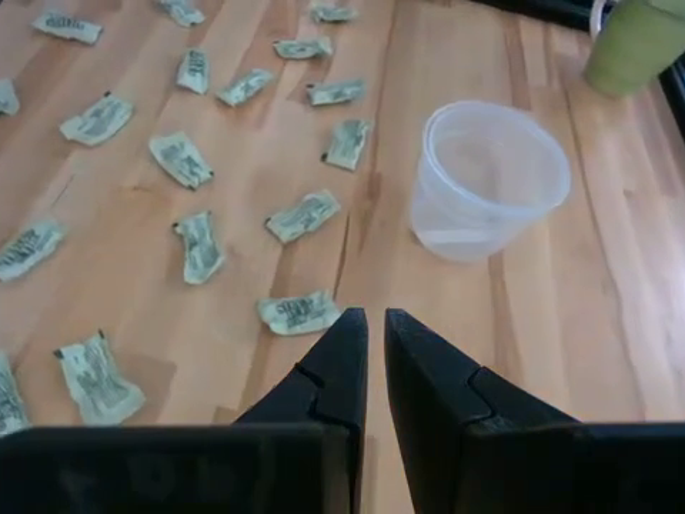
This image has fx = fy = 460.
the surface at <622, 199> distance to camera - 17.5 inches.
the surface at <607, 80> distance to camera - 20.6 inches.
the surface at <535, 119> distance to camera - 19.2 inches.
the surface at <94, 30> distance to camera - 16.8 inches.
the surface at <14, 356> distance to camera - 10.6 inches.
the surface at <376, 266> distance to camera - 13.8 inches.
